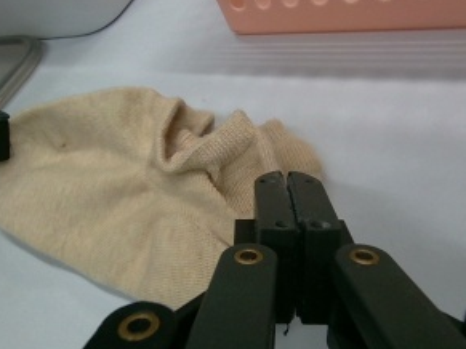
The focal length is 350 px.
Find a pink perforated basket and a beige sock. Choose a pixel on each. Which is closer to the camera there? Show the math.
Pink perforated basket: at (258, 10), depth ≈ 18.1 cm
Beige sock: at (119, 189), depth ≈ 15.1 cm
Comparison: 15.1 < 18.1
Answer: beige sock
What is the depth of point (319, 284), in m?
0.074
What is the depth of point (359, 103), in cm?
14.9
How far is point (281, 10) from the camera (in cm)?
17.6
